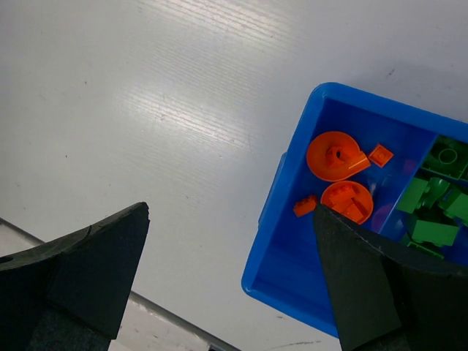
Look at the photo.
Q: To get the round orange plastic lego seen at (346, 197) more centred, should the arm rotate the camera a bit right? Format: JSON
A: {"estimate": "yes"}
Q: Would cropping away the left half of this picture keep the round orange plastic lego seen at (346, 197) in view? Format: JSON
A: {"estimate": "yes"}
